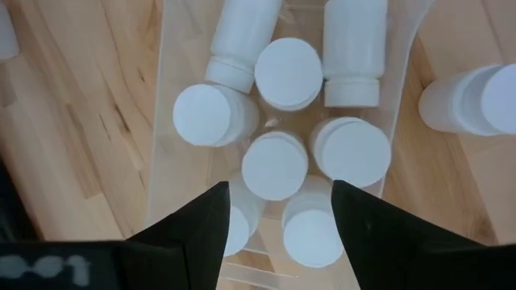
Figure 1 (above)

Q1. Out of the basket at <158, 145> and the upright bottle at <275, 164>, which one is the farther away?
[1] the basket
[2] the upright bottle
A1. 1

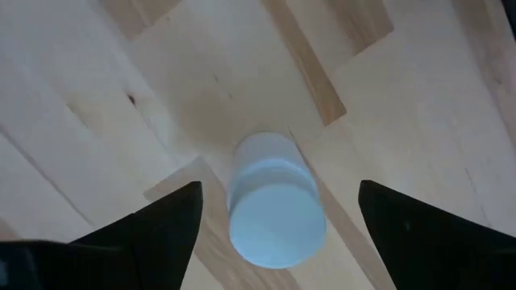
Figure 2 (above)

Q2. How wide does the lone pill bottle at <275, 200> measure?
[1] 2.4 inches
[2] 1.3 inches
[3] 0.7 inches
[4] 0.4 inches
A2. 2

